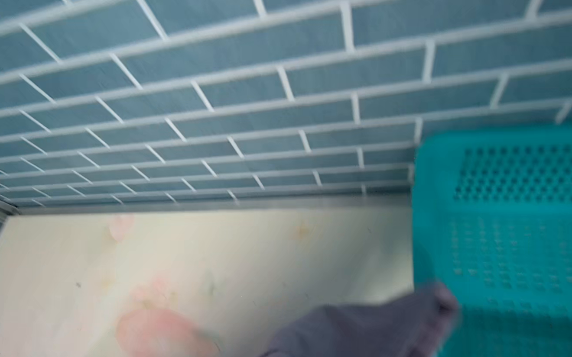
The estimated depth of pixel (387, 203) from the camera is 16.1 in.
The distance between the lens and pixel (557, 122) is 11.2 in.
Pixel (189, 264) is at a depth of 17.4 in.
